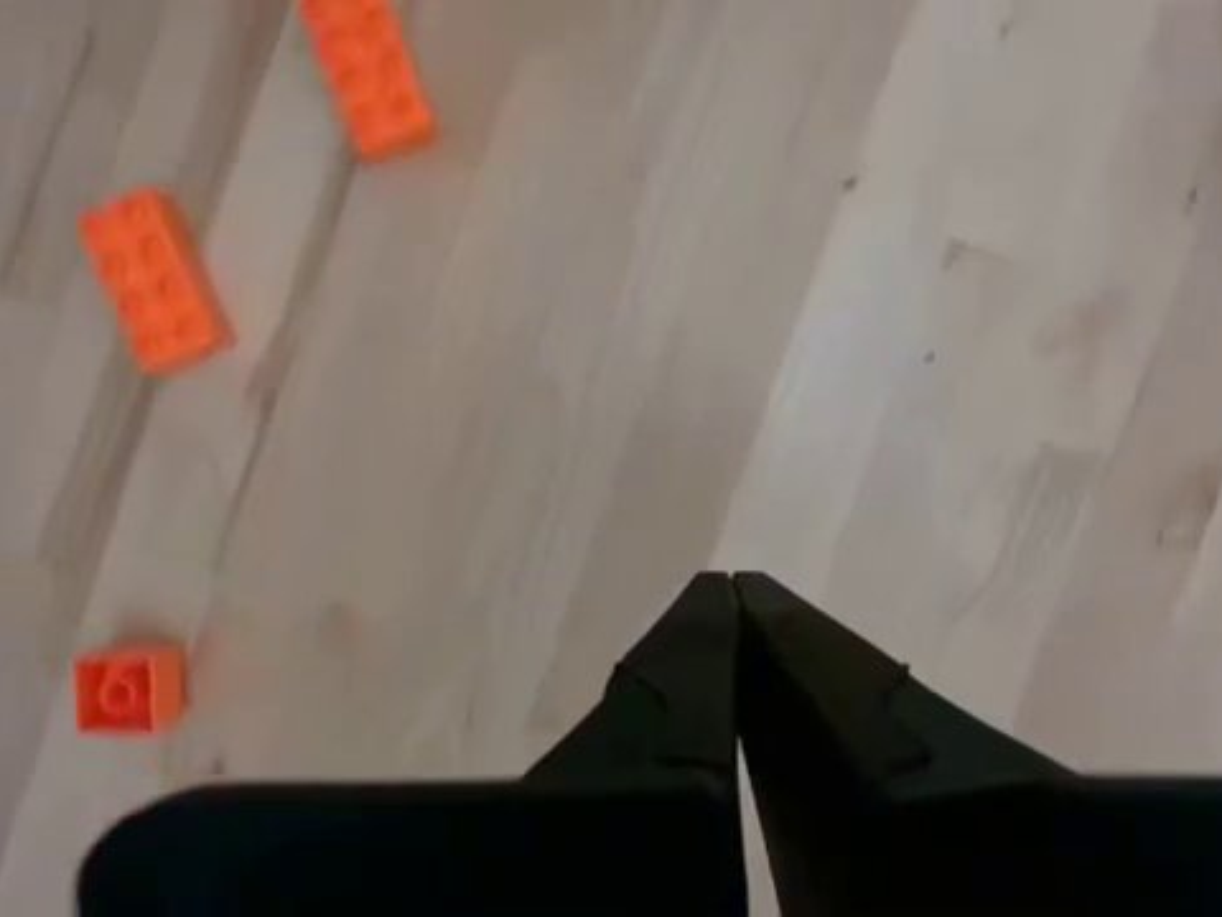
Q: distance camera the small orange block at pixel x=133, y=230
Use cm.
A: around 31.2 cm
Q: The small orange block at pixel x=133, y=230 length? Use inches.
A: around 2.6 in
